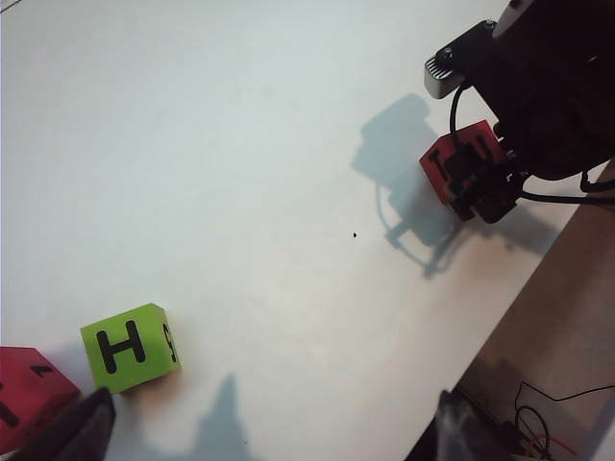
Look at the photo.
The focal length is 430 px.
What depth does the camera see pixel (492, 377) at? about 115.8 cm
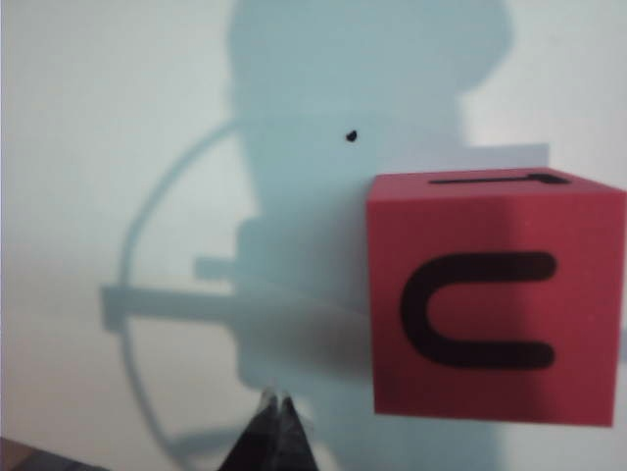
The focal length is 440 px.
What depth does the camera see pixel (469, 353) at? about 9.7 cm
